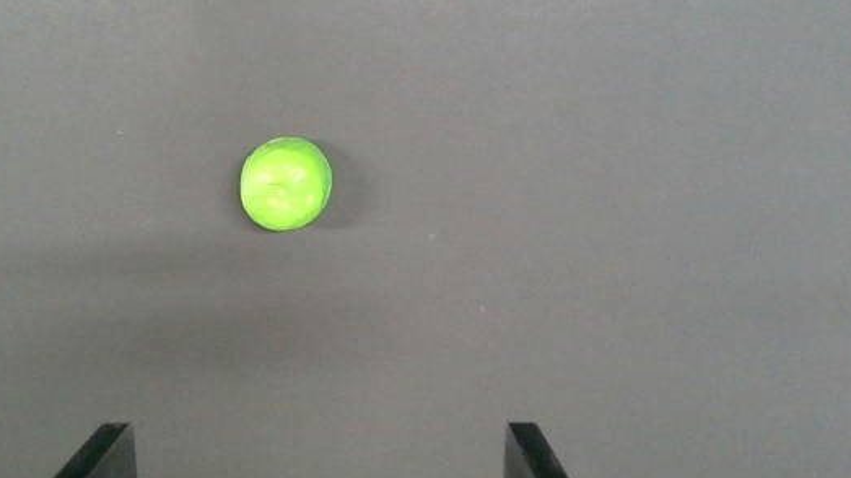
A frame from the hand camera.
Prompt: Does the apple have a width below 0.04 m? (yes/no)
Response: No

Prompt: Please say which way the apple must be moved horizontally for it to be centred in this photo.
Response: Right

